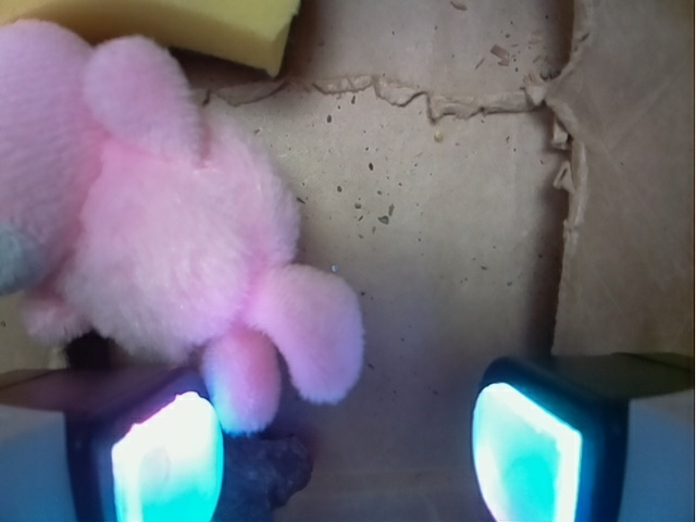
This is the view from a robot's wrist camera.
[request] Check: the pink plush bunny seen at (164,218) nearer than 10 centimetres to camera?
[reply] yes
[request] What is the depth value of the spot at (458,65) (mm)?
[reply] about 75 millimetres
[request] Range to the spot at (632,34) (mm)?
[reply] about 67 millimetres
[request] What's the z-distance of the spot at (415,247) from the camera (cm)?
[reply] about 8.0 centimetres
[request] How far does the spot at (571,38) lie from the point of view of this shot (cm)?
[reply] about 7.2 centimetres
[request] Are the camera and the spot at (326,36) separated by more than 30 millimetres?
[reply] yes
